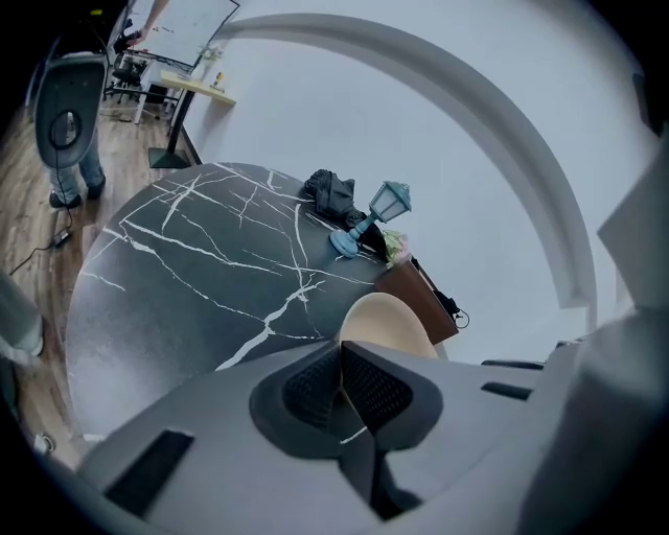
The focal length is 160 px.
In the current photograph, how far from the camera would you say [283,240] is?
0.225 m

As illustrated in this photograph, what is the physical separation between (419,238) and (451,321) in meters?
0.412

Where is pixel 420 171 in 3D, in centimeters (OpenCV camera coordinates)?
(33.6, -37.2, 52.8)

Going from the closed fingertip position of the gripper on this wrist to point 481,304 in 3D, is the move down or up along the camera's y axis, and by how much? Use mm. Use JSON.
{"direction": "down", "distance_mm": 128}

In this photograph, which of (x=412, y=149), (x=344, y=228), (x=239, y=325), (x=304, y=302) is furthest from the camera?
(x=412, y=149)

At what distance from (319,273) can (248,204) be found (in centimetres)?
15.4

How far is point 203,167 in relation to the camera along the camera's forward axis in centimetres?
18.2

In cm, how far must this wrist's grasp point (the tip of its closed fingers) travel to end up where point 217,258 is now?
14.0

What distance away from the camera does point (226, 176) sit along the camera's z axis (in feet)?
0.701

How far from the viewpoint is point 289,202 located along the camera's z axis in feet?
1.026

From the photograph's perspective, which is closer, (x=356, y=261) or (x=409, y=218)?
(x=356, y=261)

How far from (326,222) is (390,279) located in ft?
0.671

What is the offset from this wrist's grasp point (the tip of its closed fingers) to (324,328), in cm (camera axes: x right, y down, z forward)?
(-2.2, 2.2, 6.8)

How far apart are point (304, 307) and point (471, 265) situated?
0.712 m

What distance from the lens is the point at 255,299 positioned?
140mm

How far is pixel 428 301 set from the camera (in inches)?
11.67

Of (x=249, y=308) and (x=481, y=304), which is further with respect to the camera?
(x=481, y=304)

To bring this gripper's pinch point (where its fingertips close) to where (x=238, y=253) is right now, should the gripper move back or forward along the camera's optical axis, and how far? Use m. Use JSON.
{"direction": "forward", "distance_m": 0.046}

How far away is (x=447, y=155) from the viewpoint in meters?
0.466

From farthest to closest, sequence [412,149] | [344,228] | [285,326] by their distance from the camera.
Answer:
1. [412,149]
2. [344,228]
3. [285,326]

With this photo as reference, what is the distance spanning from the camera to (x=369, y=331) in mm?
161

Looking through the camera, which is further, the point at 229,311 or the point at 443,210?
the point at 443,210

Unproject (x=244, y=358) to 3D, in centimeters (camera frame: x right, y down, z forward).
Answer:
(-7.1, 7.3, 10.1)

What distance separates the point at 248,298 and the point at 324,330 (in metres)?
0.092

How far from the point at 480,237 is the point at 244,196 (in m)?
0.785

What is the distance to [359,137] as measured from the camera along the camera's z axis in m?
0.574

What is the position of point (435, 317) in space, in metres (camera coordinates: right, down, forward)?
(0.211, 0.111, 0.294)
